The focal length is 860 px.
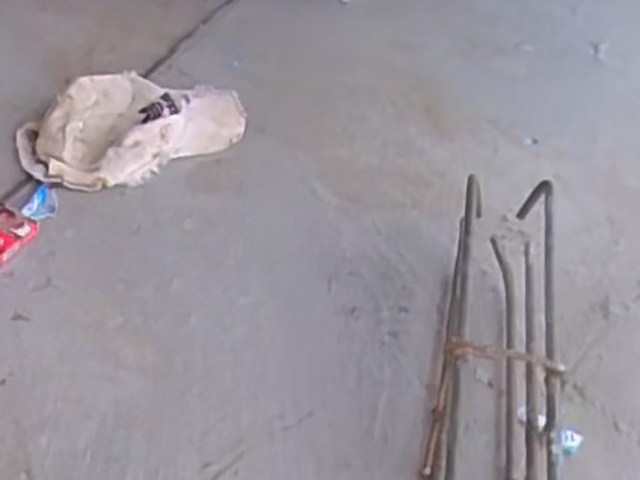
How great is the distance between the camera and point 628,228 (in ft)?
3.480

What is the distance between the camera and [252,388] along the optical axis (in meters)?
0.787

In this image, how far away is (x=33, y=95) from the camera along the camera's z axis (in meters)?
1.210

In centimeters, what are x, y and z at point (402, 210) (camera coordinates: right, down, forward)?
(10.0, -3.6, 104.8)

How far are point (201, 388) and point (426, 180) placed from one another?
457 millimetres

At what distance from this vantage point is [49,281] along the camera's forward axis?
0.878 metres

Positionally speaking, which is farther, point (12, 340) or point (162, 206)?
point (162, 206)

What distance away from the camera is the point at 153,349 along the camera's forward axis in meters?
0.811

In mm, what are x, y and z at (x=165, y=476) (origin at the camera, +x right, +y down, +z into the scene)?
(-125, 191, 695)

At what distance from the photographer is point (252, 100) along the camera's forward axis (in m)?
1.269

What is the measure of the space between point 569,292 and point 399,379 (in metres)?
0.241

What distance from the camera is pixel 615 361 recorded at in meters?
0.876

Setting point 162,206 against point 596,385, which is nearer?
point 596,385

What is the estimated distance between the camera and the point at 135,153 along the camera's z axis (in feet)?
3.396

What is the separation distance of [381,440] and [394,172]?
45.6 cm

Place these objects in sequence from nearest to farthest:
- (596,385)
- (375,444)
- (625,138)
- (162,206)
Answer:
(375,444) < (596,385) < (162,206) < (625,138)

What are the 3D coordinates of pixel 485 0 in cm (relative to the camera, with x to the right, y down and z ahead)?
(29.1, -42.1, 152.1)

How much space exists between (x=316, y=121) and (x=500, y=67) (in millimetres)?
408

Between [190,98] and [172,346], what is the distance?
46.8 cm

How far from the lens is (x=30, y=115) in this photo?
3.792 ft

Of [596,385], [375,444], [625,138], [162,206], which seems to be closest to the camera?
[375,444]

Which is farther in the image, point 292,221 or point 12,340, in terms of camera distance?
point 292,221

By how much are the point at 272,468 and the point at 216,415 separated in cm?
7.3
